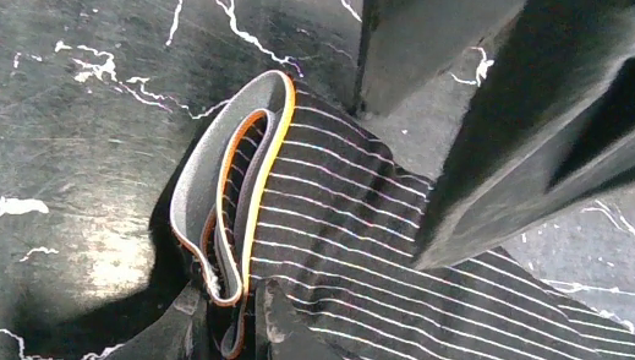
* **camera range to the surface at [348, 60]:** 19 centimeters
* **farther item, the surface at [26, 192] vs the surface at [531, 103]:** The surface at [26, 192]
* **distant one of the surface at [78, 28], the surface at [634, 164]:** The surface at [78, 28]
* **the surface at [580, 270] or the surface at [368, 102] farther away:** The surface at [580, 270]
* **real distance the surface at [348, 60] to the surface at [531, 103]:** 11 centimeters
